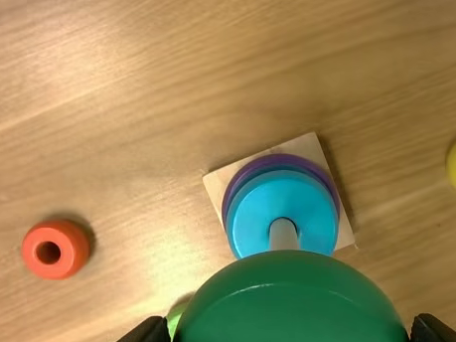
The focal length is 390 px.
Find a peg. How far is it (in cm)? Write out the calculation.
Location: (283, 234)
Edges: (269, 234), (296, 234)
Apparent size = 296 - 269 = 27 px
Real size: about 1.4 cm
Depth = focal length * real size / apparent size = 390 * 1.4 / 27 = 20.2 cm
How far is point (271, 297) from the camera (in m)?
0.082
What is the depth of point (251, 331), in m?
0.083
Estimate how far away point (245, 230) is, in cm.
21.1
